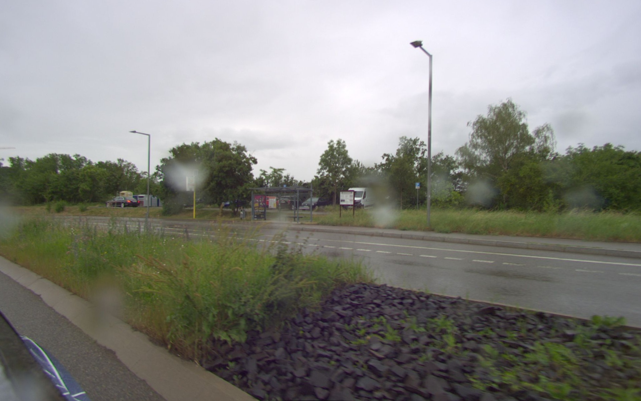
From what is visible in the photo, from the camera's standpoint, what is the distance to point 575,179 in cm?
2426

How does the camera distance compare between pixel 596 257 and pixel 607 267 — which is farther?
pixel 596 257

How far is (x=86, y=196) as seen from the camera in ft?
171

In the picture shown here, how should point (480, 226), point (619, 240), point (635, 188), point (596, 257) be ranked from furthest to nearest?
point (635, 188) > point (480, 226) > point (619, 240) > point (596, 257)

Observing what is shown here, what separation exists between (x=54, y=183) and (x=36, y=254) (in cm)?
6270

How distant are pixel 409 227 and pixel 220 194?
17182 millimetres

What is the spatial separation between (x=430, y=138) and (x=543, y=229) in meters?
5.98

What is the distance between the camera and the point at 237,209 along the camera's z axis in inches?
1121

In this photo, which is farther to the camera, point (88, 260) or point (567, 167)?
point (567, 167)

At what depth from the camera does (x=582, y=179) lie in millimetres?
24264

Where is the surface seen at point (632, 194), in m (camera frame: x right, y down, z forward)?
(23.31, -0.35, 24.51)

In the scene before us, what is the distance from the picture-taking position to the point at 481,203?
36.0 m

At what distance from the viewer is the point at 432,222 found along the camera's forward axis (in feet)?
51.6

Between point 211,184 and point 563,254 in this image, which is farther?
point 211,184

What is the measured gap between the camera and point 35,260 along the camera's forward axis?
7.69m

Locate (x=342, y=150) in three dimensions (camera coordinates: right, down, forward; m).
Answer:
(2.89, -5.08, 35.55)

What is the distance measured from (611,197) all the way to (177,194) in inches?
1380

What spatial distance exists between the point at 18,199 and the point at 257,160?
2492 inches

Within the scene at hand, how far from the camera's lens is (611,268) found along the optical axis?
7.22 metres

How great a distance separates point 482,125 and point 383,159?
82.5 ft

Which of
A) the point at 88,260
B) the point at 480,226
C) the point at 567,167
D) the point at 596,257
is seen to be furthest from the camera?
the point at 567,167

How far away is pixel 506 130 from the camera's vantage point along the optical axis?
31368 millimetres

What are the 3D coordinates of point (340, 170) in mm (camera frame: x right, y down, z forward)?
(2492, -2823, 33905)
